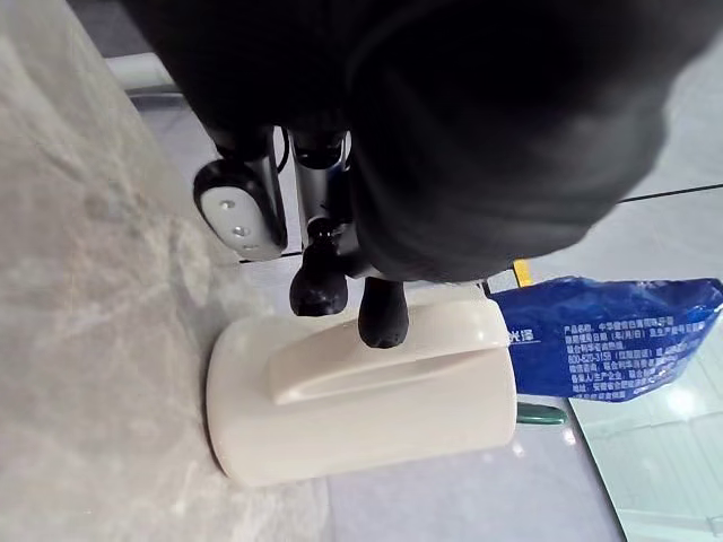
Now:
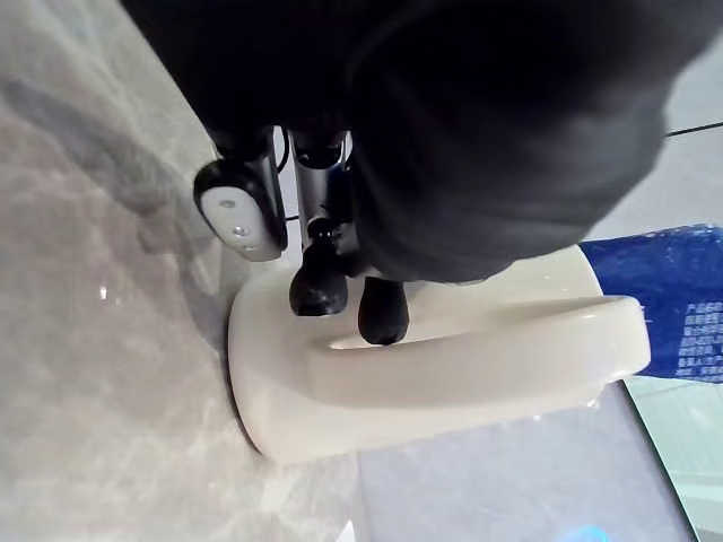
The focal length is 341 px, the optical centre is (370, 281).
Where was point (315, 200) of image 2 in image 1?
on the gripper
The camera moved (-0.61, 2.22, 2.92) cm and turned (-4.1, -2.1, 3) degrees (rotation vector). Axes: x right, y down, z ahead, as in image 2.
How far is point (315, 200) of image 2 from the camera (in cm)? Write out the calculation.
In image 1: it moves with the camera, so can't triangulate
Depth ≈ 11.0 cm
